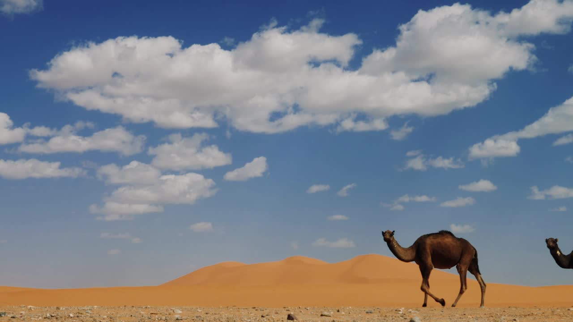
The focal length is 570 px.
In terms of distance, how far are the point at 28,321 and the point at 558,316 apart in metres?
16.3

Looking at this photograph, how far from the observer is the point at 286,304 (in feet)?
97.9

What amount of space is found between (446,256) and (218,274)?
127 ft

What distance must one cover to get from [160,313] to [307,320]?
549 cm

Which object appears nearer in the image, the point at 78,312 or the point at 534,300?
the point at 78,312

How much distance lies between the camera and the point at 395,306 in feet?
85.8

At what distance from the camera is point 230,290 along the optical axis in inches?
1489

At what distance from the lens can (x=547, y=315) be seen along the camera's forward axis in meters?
18.9

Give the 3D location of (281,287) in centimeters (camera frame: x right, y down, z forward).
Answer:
(-34, 905, 4062)

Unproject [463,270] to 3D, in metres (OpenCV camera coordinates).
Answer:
(7.56, 4.68, 24.28)

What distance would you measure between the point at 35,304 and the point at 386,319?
22979 mm

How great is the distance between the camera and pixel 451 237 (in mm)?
24594

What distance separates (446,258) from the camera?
2427 centimetres

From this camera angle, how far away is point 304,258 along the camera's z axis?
61625 millimetres

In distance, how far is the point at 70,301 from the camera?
33.6m

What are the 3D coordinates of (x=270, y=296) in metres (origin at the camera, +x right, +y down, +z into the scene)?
(-0.98, 8.10, 33.94)

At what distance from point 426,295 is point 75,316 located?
14.1 metres

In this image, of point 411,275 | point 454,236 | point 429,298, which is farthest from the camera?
point 411,275

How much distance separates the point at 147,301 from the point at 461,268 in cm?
1811

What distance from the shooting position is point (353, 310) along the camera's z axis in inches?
824

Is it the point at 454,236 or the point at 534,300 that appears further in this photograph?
the point at 534,300

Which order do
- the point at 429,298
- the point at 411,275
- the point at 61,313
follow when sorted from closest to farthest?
1. the point at 61,313
2. the point at 429,298
3. the point at 411,275

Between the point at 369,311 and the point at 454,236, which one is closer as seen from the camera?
the point at 369,311
